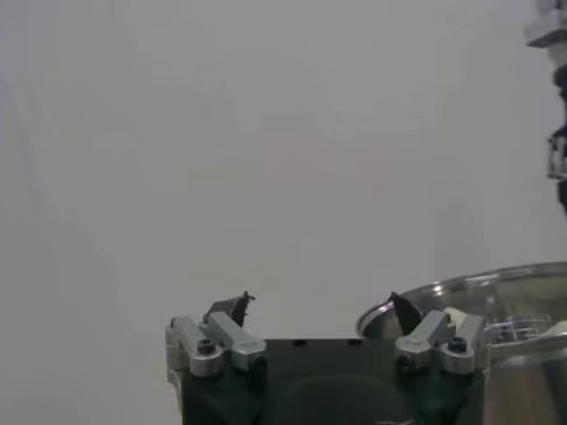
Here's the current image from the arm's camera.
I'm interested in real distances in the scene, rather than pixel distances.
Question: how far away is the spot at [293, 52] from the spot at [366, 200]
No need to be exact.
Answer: 307 millimetres

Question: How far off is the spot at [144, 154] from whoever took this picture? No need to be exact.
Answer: 671 millimetres

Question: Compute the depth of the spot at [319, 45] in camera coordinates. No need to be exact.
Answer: 714 millimetres

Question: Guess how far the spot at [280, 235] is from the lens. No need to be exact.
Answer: 689 millimetres

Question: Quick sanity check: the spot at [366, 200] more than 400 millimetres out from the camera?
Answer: yep

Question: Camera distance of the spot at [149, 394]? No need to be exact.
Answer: 656 millimetres

